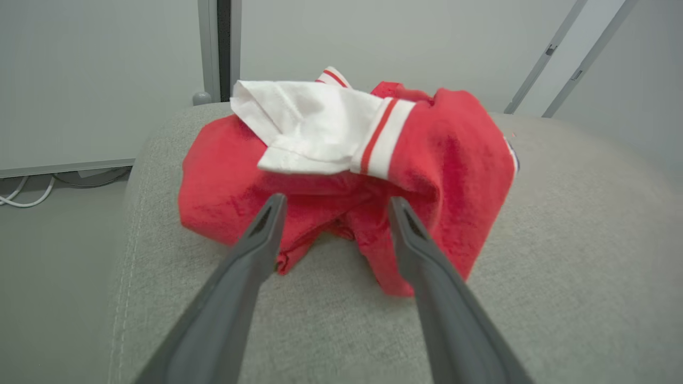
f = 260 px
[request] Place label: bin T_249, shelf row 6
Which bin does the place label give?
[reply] The label gives bin T_249.
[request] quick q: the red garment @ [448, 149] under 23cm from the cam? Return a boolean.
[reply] True
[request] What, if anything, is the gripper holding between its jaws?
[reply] The gripper is not holding anything.
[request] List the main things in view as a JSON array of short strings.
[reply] ["red and white garment", "grey fabric-covered surface", "gripper jaws", "grey panels", "grey post", "cables"]
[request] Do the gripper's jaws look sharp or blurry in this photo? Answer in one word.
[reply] Blurry
